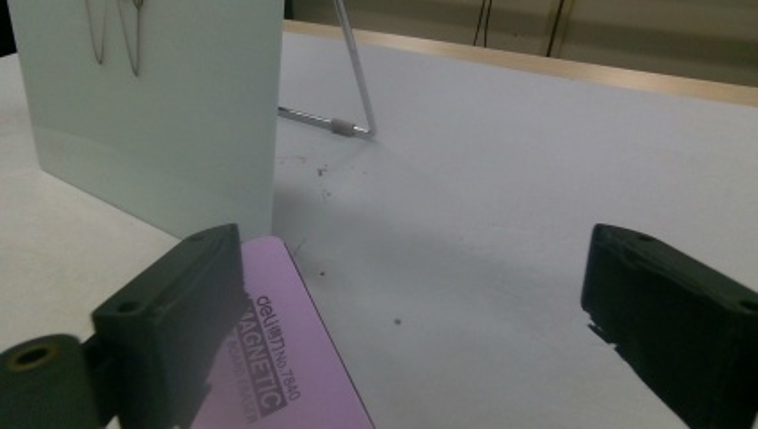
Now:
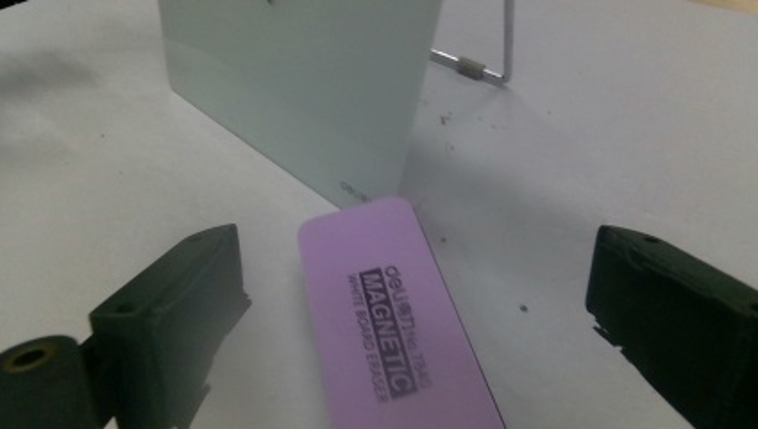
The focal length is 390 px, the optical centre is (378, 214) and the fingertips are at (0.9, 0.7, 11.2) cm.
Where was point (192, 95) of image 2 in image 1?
[64, 173]
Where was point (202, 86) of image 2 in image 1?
[75, 163]
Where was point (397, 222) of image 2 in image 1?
[269, 257]
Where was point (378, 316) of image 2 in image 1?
[249, 343]
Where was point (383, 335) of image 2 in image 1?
[254, 359]
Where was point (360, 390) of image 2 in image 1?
[229, 416]
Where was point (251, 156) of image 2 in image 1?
[129, 223]
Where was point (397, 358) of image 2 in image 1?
[267, 378]
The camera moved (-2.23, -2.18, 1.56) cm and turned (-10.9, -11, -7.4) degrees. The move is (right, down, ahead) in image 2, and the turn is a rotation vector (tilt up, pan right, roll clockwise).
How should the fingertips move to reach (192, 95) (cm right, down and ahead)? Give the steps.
Match in image 1: (64, 173)
Lens distortion: small
With the camera's turn undone = (64, 173) rotated by (10.9, 11, 7.4) degrees = (173, 72)
Disparity in y = 72 - 95 = -23 px
Pixels from centre = 72 - 214 = -142 px
Depth = (focal length · move down - pixels from centre · move ahead) / disparity = (390 · (-2.18) - (-142) · 1.56) / (-23) = (-850.2 - (-221.52)) / (-23) = -628.68 / (-23) = 27.3 cm
Right of the camera = (x - centre x) · depth / focal length = (192 - 378) · 27.3 / 390 = -13.0 cm
Down from the camera = (y - centre y) · depth / focal length = (95 - 214) · 27.3 / 390 = -8.3 cm
Offset = (right, down, depth) - fingertips = (-13.0, -8.3, 27.3) - (0.9, 0.7, 11.2) = (-13.9, -9.0, 16.1) cm
Between the fingers? no
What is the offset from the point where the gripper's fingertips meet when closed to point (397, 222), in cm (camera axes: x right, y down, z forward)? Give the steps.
Match in image 1: (269, 257)
Lens distortion: small
With the camera's turn undone = (269, 257) rotated by (10.9, 11, 7.4) degrees = (347, 173)
Disparity in x = 347 - 397 = -50 px
Pixels from centre = 347 - 378 = -31 px
Depth = (focal length · move right - pixels from centre · move ahead) / disparity = (390 · (-2.23) - (-31) · 1.56) / (-50) = (-869.7 - (-48.36)) / (-50) = -821.34 / (-50) = 16.4 cm
Right of the camera = (x - centre x) · depth / focal length = (397 - 378) · 16.4 / 390 = 0.8 cm
Down from the camera = (y - centre y) · depth / focal length = (222 - 214) · 16.4 / 390 = 0.3 cm
Offset = (right, down, depth) - fingertips = (0.8, 0.3, 16.4) - (0.9, 0.7, 11.2) = (-0.1, -0.4, 5.2) cm
Between the fingers? no
